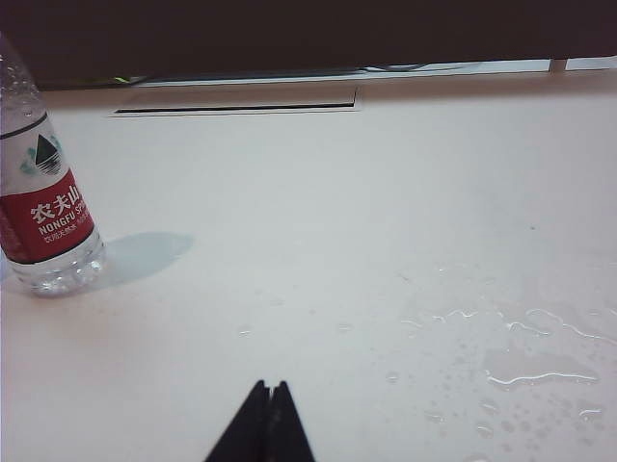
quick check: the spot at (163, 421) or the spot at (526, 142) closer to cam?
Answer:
The spot at (163, 421).
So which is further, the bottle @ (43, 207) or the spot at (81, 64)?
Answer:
The spot at (81, 64).
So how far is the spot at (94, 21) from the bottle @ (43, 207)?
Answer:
59.3 cm.
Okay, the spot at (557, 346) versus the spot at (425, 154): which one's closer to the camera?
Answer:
The spot at (557, 346).
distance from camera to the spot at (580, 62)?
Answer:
72.4 cm.
